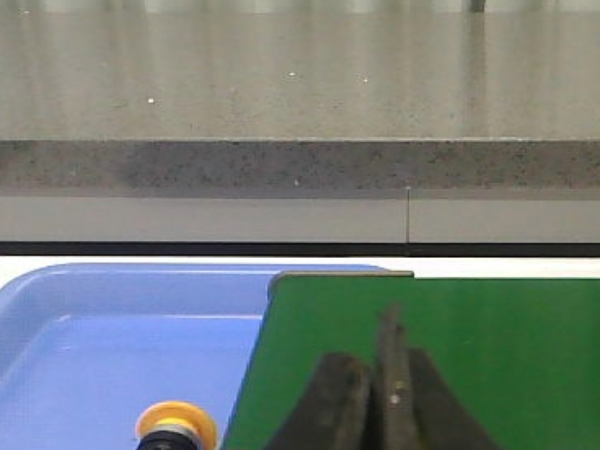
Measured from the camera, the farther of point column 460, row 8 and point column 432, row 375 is point column 460, row 8.
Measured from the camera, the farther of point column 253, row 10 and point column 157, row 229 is point column 253, row 10.
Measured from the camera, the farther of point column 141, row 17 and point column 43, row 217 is point column 141, row 17.
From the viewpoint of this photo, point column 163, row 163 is 615 mm away.
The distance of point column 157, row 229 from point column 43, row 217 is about 88 mm.
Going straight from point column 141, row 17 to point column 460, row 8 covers 471 mm.
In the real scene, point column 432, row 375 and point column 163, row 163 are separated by 533 mm, point to point.
